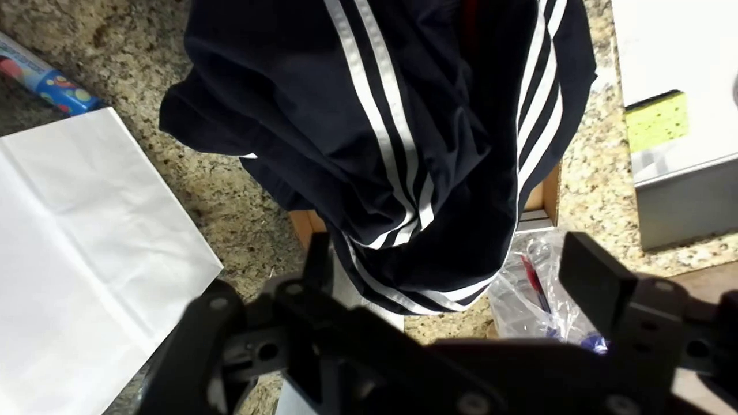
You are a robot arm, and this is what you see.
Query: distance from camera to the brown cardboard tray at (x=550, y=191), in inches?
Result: 20.7
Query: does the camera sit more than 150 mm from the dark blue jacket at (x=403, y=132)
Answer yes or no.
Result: yes
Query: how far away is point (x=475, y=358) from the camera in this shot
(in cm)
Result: 9.2
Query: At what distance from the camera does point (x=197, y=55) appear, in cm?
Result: 30.3
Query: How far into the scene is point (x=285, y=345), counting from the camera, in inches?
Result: 4.5
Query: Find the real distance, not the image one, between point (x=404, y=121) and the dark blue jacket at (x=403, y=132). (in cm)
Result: 0.8
